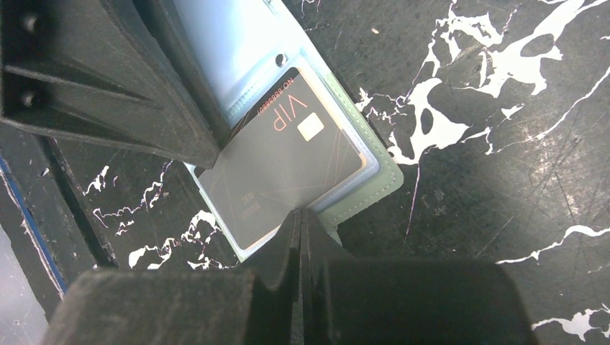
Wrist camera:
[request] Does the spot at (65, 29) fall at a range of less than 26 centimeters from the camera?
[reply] Yes
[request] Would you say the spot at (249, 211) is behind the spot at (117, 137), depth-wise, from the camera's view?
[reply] Yes
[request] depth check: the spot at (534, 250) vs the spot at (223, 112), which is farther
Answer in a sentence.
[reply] The farther one is the spot at (223, 112).
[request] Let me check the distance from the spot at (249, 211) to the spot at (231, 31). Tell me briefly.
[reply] roughly 9.2 centimeters
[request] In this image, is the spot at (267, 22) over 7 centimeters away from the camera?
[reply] Yes
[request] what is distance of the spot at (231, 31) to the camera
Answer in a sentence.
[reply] That's 15.4 centimeters.
